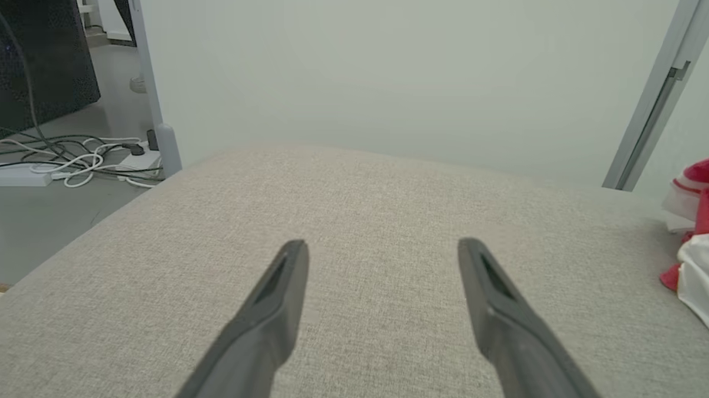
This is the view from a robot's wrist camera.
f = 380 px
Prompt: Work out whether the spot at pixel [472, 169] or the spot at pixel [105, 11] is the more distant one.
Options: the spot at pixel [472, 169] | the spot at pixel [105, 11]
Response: the spot at pixel [105, 11]

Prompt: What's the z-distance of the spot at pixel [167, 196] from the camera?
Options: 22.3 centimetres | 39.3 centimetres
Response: 39.3 centimetres

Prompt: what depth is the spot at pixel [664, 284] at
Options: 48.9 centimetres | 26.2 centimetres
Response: 26.2 centimetres

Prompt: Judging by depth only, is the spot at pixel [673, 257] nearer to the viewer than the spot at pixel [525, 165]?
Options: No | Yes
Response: Yes

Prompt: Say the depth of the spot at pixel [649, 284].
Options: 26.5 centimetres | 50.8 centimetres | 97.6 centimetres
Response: 26.5 centimetres

